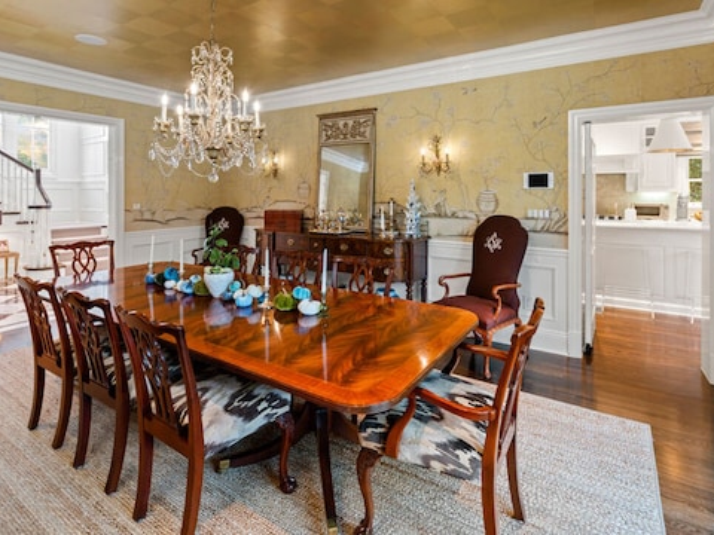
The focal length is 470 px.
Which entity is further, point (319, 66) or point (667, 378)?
point (319, 66)

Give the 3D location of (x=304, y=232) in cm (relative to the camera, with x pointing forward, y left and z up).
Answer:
(543, 61, 40)

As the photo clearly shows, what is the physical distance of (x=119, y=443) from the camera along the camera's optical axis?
2.08 meters

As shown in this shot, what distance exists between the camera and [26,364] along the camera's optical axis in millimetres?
3693

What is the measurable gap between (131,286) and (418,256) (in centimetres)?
257

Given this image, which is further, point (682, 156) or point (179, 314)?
point (682, 156)

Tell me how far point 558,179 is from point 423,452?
124 inches

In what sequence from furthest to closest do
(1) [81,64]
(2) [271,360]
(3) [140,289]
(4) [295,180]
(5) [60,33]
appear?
1. (4) [295,180]
2. (1) [81,64]
3. (5) [60,33]
4. (3) [140,289]
5. (2) [271,360]

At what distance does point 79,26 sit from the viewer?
3.55 meters

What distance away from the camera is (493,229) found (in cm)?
410

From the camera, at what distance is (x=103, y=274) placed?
3.56 m

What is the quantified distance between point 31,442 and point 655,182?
7142 mm

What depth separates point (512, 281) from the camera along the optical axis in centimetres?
389

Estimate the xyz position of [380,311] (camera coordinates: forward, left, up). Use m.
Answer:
(2.47, -0.12, -0.23)

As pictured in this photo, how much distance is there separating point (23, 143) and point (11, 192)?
143 cm

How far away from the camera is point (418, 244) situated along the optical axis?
457 centimetres

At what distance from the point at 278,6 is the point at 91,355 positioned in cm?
251

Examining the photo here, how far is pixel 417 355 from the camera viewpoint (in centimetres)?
178

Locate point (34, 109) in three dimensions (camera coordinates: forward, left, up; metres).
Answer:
(4.57, 3.13, 1.54)

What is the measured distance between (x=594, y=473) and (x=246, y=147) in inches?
109

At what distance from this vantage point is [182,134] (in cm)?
291

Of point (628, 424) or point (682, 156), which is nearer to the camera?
point (628, 424)

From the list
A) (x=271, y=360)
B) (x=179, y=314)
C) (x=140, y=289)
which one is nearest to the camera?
(x=271, y=360)
